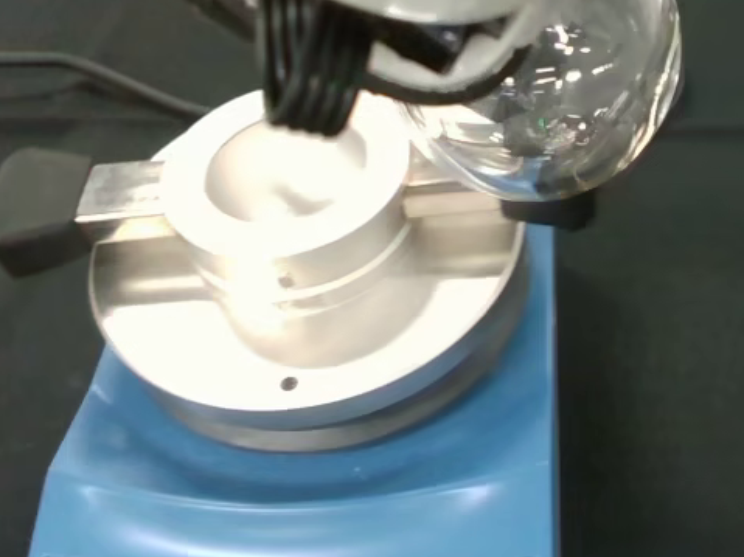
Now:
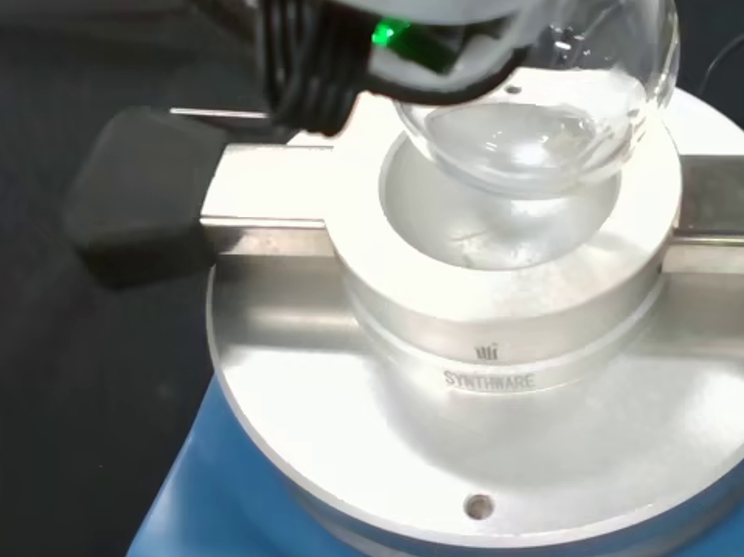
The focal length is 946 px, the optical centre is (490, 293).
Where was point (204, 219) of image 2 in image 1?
[78, 218]
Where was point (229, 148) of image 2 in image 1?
[95, 167]
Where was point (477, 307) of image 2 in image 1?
[274, 248]
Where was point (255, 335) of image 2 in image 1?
[126, 298]
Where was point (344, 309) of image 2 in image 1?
[191, 274]
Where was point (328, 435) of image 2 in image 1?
[183, 354]
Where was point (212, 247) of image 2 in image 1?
[87, 238]
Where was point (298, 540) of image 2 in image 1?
[176, 444]
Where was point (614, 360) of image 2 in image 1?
[383, 280]
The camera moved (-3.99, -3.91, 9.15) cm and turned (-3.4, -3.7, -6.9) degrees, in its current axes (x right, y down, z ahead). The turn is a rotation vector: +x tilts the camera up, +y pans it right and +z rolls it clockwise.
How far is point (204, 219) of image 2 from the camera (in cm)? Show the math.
Same point in image 1: (78, 218)
Lens distortion: small
With the camera's turn undone = (78, 218) rotated by (3.4, 3.7, 6.9) degrees = (161, 119)
Parallax in y = 119 - 219 = -100 px
Pixels from centre = 119 - 293 = -174 px
Depth = (focal length * move down - pixels from centre * move ahead) / parallax = (946 * (-3.91) - (-174) * 9.15) / (-100) = (-3698.86 - (-1592.1)) / (-100) = -2106.76 / (-100) = 21.1 cm
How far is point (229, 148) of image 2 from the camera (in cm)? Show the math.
Same point in image 1: (95, 167)
Lens distortion: small
With the camera's turn undone = (95, 167) rotated by (3.4, 3.7, 6.9) degrees = (182, 71)
Parallax in y = 71 - 148 = -77 px
Pixels from centre = 71 - 293 = -222 px
Depth = (focal length * move down - pixels from centre * move ahead) / parallax = (946 * (-3.91) - (-222) * 9.15) / (-77) = (-3698.86 - (-2031.3)) / (-77) = -1667.56 / (-77) = 21.7 cm
